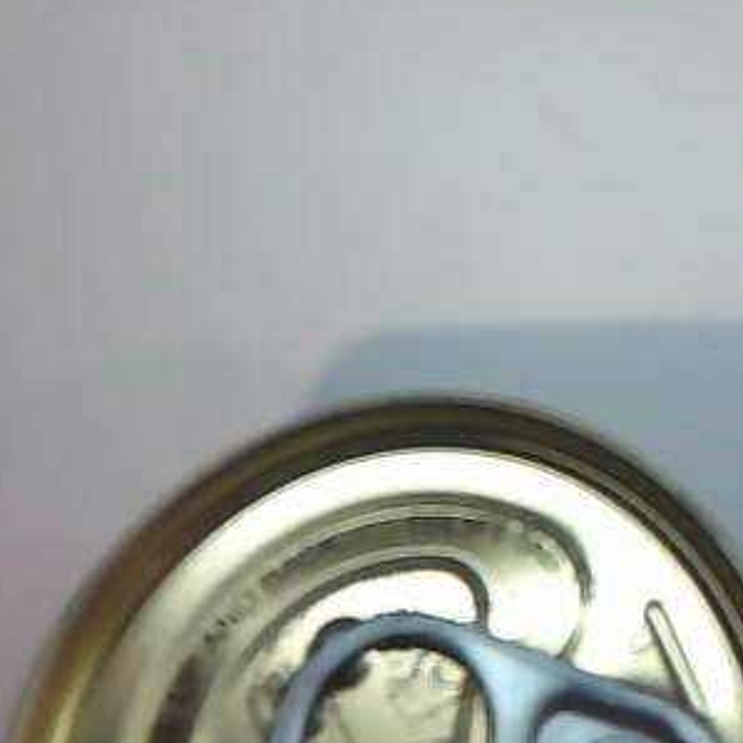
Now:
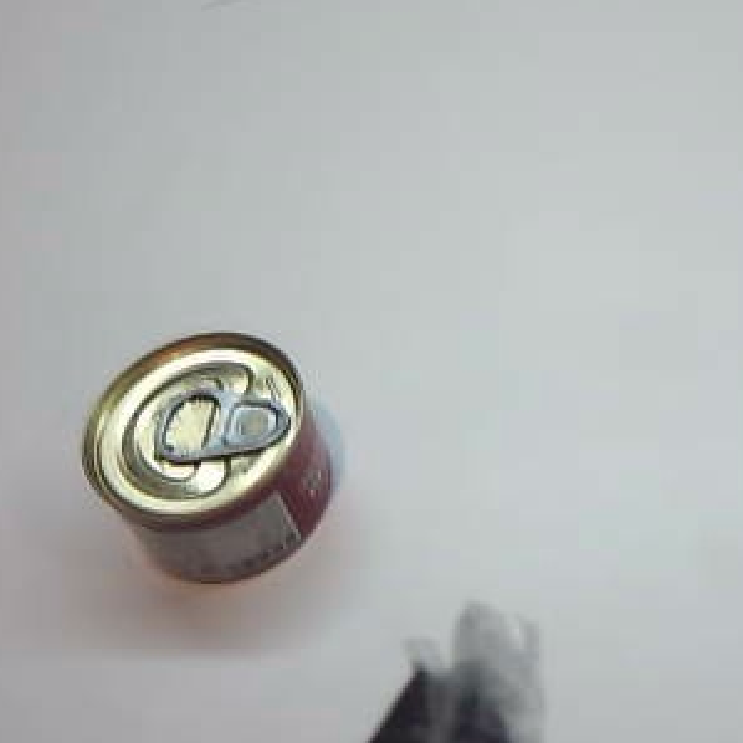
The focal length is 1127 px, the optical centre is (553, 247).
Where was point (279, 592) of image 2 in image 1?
out of view
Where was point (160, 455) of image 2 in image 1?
out of view
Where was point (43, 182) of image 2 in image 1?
out of view
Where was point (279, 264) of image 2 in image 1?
[588, 109]
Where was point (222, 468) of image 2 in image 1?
out of view
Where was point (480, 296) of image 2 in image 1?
out of view
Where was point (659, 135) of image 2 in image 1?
out of view
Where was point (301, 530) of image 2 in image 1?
out of view
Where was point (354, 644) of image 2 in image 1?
out of view
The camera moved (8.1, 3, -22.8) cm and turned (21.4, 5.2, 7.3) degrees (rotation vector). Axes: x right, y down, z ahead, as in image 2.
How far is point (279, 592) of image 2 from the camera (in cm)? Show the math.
Match in image 1: out of view, so can't triangulate
Depth ≈ 28.9 cm
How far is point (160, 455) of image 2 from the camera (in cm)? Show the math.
Match in image 1: out of view, so can't triangulate
Depth ≈ 27.8 cm
